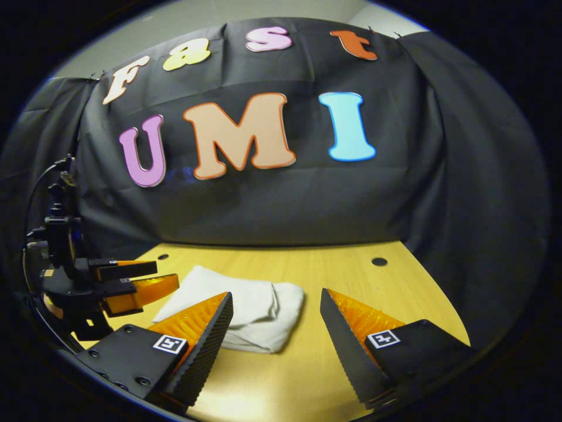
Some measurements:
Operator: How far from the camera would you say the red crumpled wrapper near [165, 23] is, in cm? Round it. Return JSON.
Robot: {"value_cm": null}
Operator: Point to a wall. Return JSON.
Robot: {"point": [272, 211]}
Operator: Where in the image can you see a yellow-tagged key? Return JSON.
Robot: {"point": null}
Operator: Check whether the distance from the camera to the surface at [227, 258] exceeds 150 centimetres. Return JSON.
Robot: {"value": false}
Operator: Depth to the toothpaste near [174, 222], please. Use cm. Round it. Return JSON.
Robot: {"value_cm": null}
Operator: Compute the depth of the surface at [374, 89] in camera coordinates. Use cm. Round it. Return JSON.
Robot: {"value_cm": 51}
